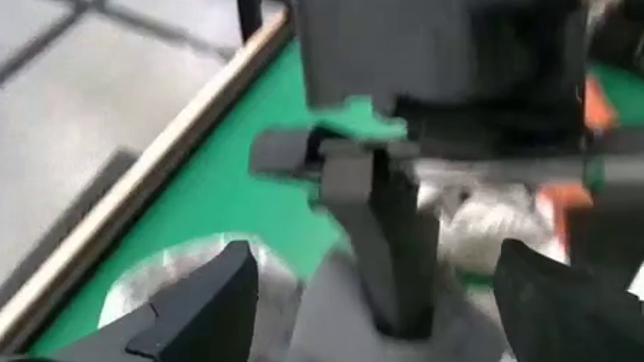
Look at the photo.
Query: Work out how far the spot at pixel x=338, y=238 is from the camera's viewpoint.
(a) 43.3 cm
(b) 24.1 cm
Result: (a) 43.3 cm
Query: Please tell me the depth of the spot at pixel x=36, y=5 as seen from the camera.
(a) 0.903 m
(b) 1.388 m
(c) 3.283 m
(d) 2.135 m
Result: (d) 2.135 m
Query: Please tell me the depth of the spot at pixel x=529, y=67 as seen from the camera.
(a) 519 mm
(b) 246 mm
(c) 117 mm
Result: (c) 117 mm
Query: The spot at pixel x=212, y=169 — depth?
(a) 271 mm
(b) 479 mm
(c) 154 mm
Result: (b) 479 mm
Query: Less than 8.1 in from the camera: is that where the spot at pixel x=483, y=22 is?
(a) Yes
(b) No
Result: (a) Yes
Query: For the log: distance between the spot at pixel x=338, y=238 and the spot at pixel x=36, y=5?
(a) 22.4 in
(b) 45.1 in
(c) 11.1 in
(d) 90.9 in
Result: (d) 90.9 in
